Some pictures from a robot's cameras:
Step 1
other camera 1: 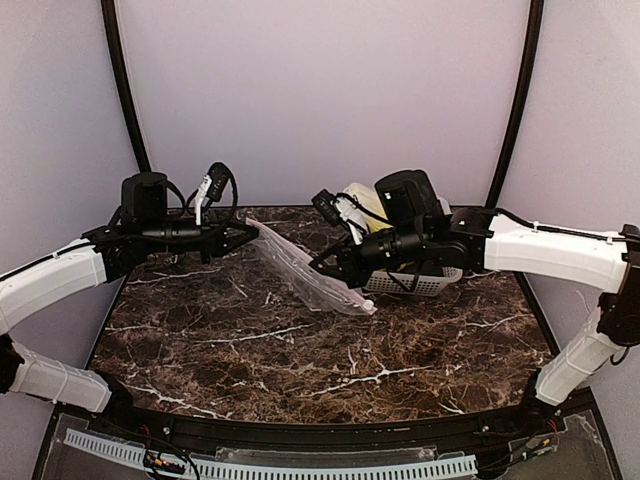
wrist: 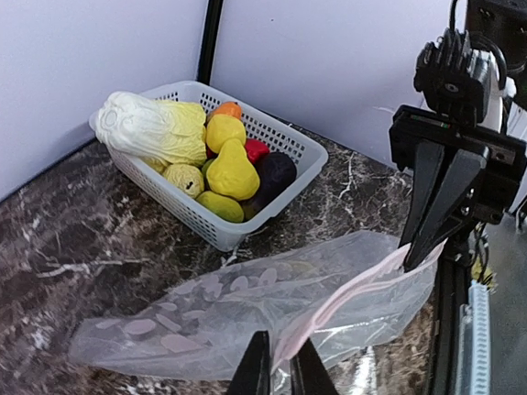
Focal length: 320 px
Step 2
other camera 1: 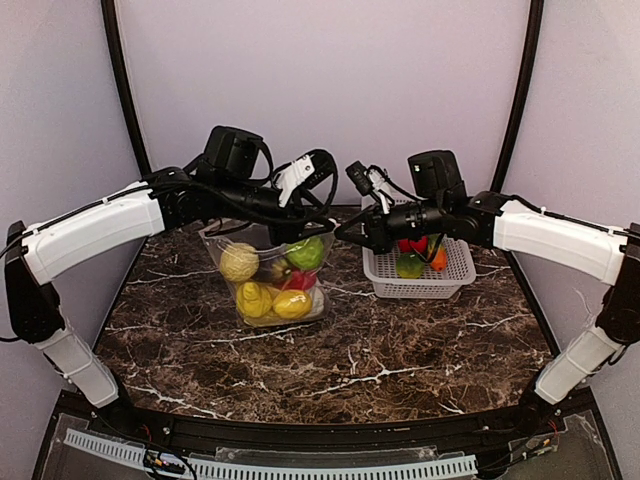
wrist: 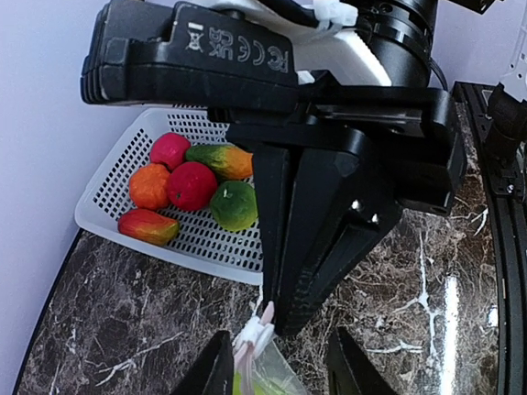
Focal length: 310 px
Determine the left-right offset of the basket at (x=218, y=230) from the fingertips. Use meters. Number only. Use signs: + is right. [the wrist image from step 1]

-0.073

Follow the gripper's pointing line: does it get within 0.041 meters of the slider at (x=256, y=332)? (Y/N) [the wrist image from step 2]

Y

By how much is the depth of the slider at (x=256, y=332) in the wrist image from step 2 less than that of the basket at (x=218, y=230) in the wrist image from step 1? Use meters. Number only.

0.273

